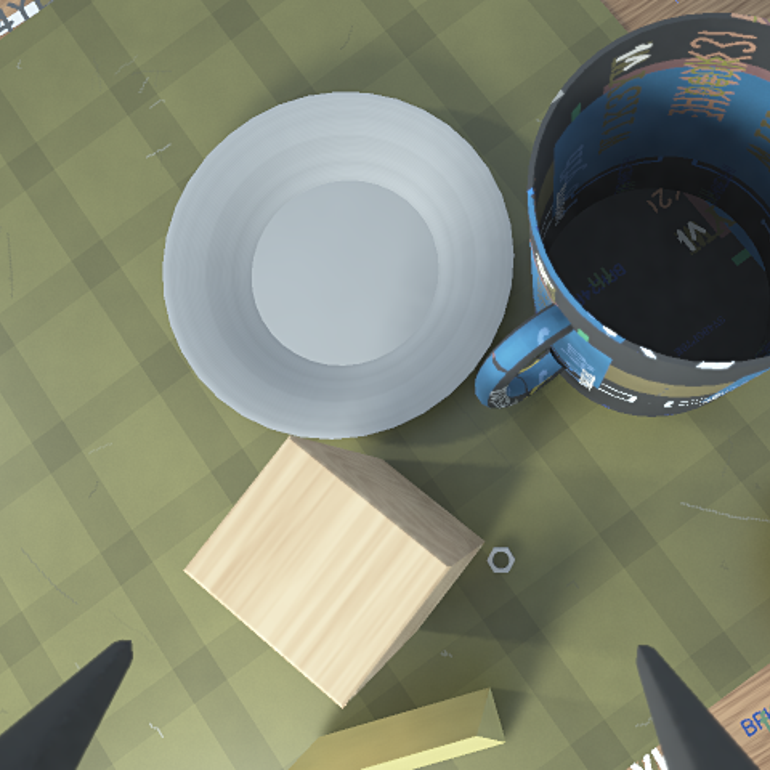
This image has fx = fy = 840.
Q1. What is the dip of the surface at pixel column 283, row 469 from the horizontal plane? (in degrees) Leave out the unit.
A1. 0

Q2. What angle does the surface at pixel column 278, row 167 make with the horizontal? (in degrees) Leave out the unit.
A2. 30

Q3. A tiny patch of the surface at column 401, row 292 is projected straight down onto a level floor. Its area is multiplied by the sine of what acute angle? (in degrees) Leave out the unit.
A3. 90

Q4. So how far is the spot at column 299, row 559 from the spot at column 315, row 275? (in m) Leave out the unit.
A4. 0.17

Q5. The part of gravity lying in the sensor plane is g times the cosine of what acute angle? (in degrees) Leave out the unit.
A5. 77

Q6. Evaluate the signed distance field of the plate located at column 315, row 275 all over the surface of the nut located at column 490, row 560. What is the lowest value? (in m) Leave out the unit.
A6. 0.06

